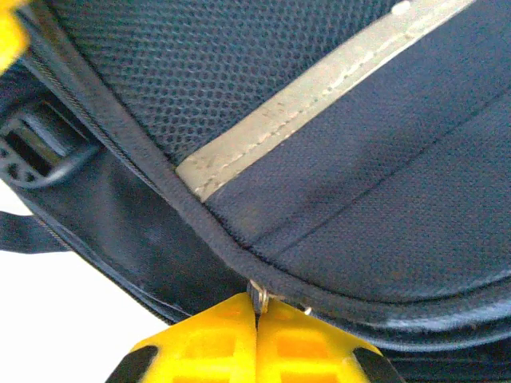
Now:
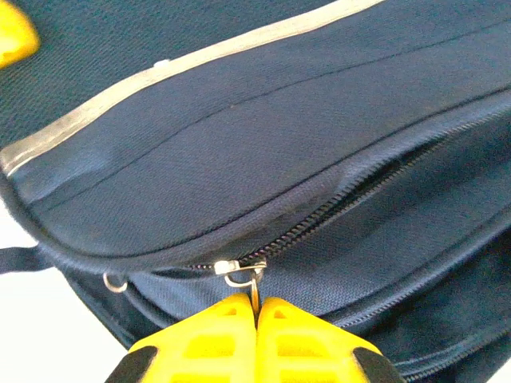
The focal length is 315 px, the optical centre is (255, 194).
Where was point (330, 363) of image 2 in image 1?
on the gripper
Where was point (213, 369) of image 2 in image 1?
on the gripper
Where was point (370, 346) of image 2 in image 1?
on the gripper
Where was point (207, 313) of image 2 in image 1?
on the gripper
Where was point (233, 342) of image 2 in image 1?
on the gripper
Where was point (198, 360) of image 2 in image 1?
on the gripper
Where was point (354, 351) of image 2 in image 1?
on the gripper
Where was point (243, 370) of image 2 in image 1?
on the gripper
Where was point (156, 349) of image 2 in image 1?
on the gripper
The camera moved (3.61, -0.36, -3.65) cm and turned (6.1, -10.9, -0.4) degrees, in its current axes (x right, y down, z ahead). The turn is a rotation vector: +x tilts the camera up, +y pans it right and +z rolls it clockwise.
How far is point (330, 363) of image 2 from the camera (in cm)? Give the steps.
Same point in image 1: it moves with the camera, so can't triangulate
Depth ≈ 5.9 cm
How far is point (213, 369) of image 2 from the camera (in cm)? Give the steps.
Same point in image 1: it moves with the camera, so can't triangulate
Depth ≈ 5.8 cm
